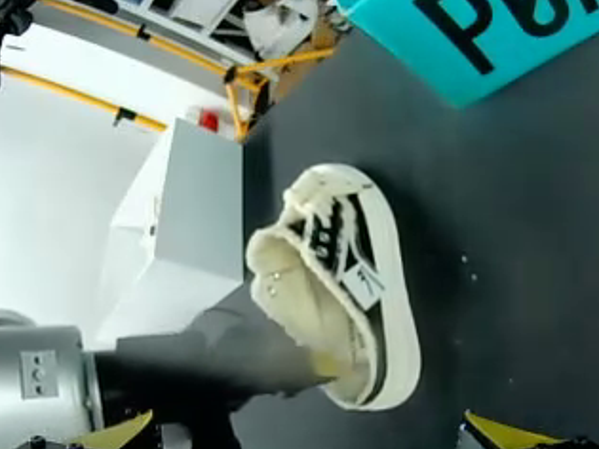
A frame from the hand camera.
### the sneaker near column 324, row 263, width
127 millimetres

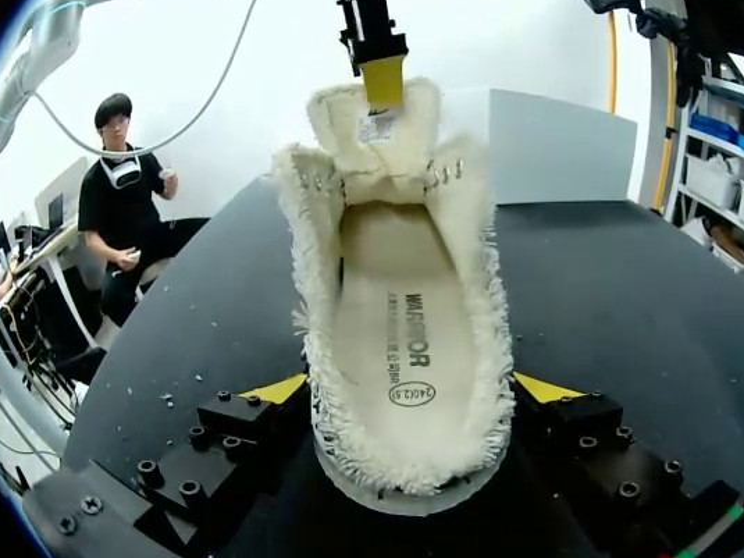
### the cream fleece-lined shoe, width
73 millimetres

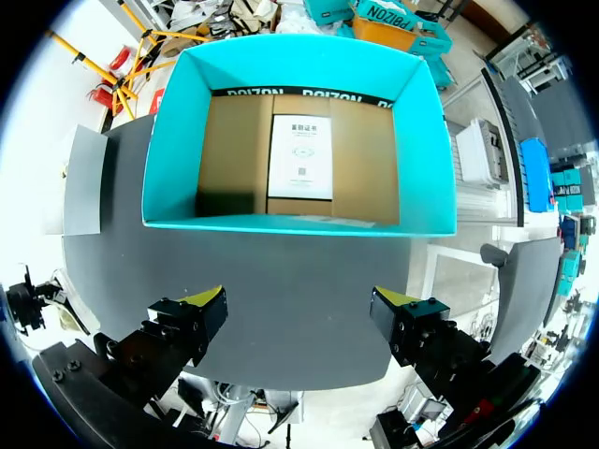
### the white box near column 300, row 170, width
111 millimetres

